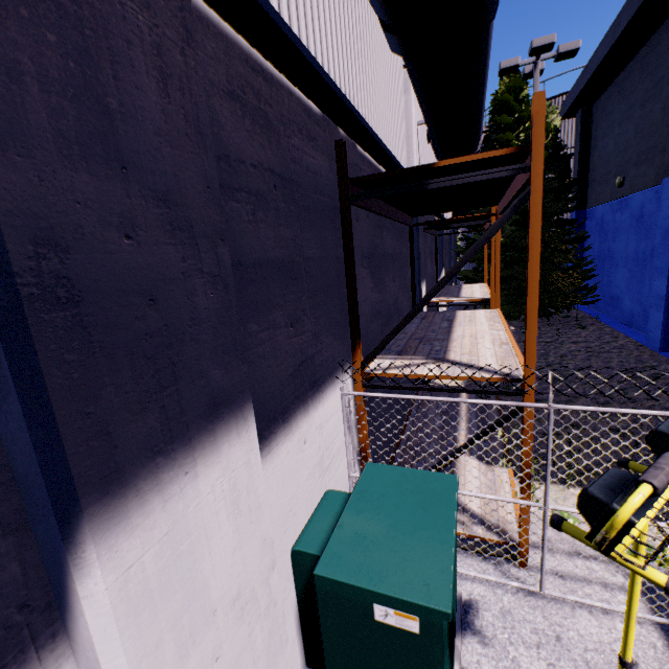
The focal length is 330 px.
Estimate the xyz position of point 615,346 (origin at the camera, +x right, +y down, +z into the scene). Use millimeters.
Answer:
(9328, 400, 11117)

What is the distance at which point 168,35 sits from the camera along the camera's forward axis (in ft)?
4.47

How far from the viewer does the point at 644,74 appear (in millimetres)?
11883

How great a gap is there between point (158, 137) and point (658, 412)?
152 inches

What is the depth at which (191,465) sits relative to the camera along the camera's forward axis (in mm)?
1465

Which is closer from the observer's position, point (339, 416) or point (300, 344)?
point (300, 344)

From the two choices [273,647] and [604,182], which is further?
[604,182]

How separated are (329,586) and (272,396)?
4.29ft

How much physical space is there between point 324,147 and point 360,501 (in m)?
3.34

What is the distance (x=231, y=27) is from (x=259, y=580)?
3.30 metres

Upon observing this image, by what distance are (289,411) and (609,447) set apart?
6.19 m

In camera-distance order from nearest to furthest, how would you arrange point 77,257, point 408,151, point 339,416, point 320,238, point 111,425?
1. point 77,257
2. point 111,425
3. point 320,238
4. point 339,416
5. point 408,151

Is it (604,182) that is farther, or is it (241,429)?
(604,182)

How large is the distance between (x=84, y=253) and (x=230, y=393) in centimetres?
89

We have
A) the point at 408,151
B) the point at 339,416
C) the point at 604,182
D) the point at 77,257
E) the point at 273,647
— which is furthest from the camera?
the point at 604,182

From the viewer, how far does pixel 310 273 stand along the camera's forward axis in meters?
3.05

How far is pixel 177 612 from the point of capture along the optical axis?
1.39m

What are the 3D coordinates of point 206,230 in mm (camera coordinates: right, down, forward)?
(-594, -483, 1553)

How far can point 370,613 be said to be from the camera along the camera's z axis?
2135 millimetres

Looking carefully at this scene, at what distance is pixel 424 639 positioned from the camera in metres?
2.02

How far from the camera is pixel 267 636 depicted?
200 centimetres

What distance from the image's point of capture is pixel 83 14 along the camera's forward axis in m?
1.06

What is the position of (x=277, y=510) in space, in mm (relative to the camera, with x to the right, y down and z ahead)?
(-427, 1319, 2506)
